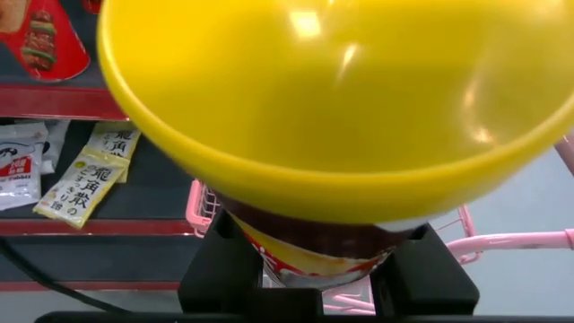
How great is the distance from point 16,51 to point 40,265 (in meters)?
1.001

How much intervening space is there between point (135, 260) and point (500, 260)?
1.459 metres

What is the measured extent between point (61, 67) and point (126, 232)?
1.603ft

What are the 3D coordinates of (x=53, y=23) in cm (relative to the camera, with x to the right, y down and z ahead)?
(-24.3, -14.6, 30.8)

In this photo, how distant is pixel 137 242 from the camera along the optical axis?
3.502 ft

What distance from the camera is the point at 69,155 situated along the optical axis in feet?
2.552

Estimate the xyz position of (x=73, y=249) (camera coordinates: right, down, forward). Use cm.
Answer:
(-75.2, 30.3, 104.3)

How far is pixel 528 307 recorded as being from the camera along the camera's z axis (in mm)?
1178

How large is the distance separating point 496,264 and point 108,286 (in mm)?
1511

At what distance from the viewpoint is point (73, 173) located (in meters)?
0.727

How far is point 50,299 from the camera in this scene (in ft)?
3.362

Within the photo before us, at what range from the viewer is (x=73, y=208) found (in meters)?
0.676

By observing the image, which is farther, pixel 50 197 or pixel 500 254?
pixel 500 254

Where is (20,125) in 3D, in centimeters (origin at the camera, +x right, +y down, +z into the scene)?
(-67.8, -9.8, 75.4)

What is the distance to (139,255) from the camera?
1.047m

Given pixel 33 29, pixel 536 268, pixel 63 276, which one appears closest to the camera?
pixel 33 29

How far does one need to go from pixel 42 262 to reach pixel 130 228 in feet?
1.898

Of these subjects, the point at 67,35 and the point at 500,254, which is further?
the point at 500,254

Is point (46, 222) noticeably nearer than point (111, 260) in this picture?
Yes

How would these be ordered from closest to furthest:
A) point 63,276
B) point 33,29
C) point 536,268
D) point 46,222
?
1. point 33,29
2. point 46,222
3. point 63,276
4. point 536,268

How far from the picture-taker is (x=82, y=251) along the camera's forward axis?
3.416ft

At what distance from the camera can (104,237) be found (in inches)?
42.09

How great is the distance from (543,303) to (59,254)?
1825 mm
